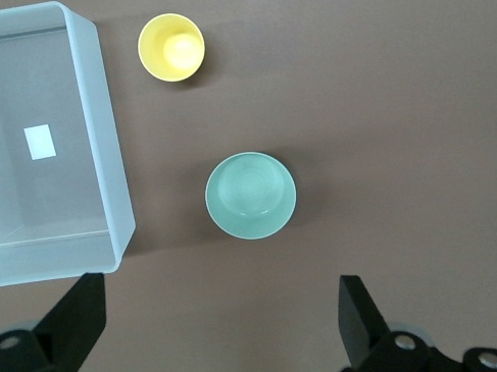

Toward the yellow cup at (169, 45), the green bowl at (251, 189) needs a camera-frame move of 109 mm to the left, 197 mm up and 39 mm back.
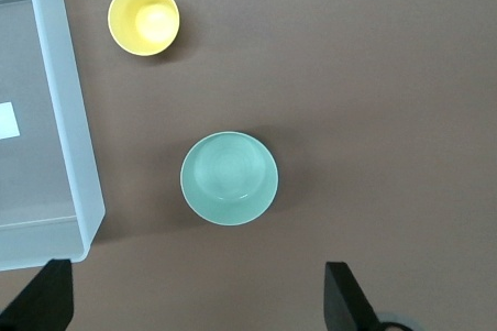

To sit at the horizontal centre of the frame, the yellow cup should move right.
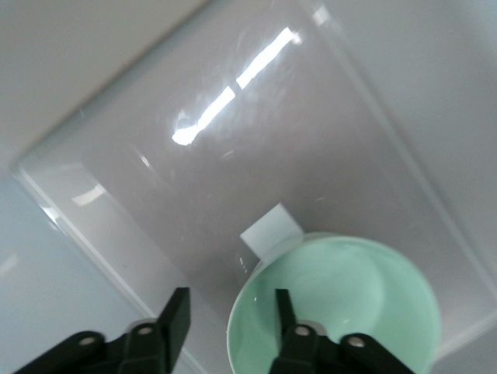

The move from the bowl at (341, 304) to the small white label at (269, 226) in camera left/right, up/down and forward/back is 53 mm to the left, 57 mm up and 11 mm back.
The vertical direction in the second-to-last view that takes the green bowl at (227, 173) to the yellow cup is up.
